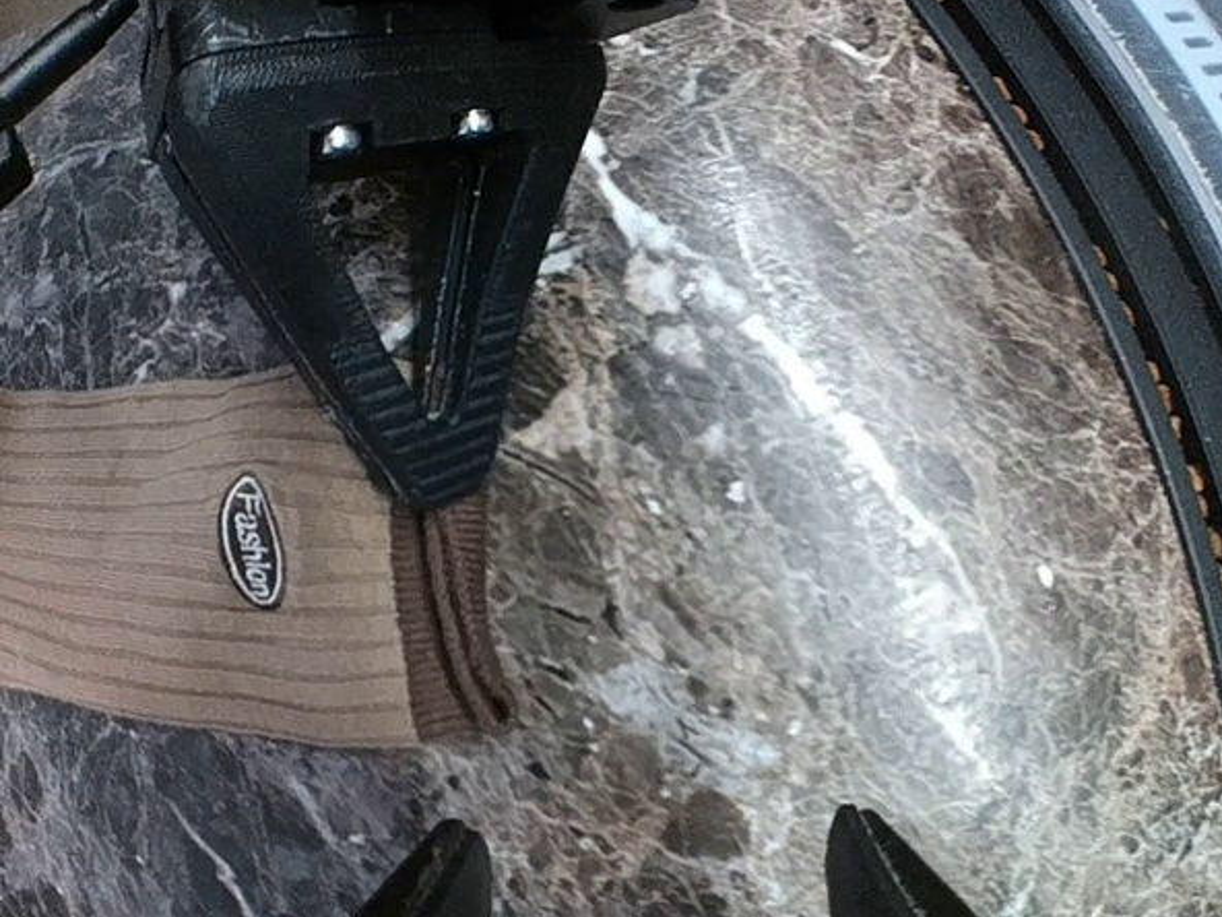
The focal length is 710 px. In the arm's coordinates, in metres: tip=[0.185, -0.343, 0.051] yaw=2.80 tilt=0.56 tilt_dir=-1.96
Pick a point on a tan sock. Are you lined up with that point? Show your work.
Tan sock: pixel (139, 616)
Where the gripper would land: (653, 781)
Error right in the picture ≈ -0.111 m
Error up in the picture ≈ 0.029 m
Picture right, in the arm's axes = (cos(yaw), sin(yaw)) = (cos(2.80), sin(2.80)) = (-0.942, 0.335)
Picture up, in the arm's axes = (-sin(yaw), cos(yaw)) = (-0.335, -0.942)
Move = error right × picture right + error up × picture up = -0.111 × (-0.942, 0.335) + 0.029 × (-0.335, -0.942) = (0.095, -0.065) m
Target = tip + move = (0.185, -0.343) + (0.095, -0.065) = (0.280, -0.408) m
Length of the move = √(0.095² + (-0.065)²) = 0.115 m
Lined up (within 0.02 m)? 0.115 ≥ 0.02, so no
